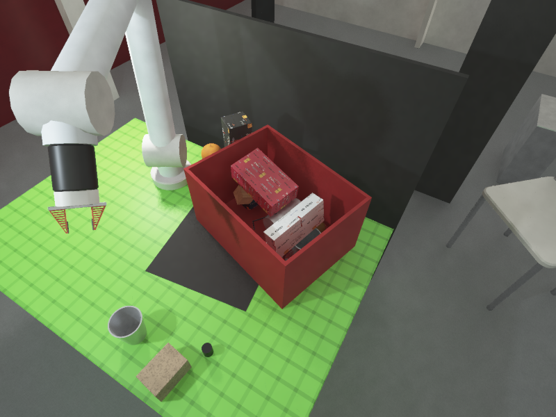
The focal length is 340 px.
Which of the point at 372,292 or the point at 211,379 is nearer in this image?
the point at 211,379

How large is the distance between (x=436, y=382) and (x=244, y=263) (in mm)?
1129

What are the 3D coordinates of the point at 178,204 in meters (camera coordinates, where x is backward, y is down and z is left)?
(-1.120, -0.013, 0.326)

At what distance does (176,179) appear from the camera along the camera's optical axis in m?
1.145

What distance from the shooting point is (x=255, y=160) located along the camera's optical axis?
0.975 metres

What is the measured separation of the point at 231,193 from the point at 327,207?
318 millimetres

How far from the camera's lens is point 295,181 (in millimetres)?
1077

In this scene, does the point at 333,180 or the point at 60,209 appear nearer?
the point at 60,209

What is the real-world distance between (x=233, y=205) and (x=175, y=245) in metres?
0.225

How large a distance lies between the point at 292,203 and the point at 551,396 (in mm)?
1467

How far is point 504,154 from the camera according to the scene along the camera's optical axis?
2396 mm

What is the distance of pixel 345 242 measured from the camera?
939 millimetres

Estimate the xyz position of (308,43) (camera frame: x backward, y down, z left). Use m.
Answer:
(-1.095, -0.531, -0.100)

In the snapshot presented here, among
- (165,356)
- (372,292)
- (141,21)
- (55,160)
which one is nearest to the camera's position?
(55,160)

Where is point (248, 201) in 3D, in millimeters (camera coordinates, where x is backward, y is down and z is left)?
(-1024, -22, 89)

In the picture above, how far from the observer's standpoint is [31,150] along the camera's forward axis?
2.389 metres

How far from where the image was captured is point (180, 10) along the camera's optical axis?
127.0cm

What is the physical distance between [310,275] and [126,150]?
864mm

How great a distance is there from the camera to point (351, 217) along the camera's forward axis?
83.9 cm

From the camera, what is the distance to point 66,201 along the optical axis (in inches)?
22.29

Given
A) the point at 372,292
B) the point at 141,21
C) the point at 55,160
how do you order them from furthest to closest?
the point at 372,292
the point at 141,21
the point at 55,160

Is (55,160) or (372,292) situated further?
(372,292)

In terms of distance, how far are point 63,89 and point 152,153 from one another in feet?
1.757
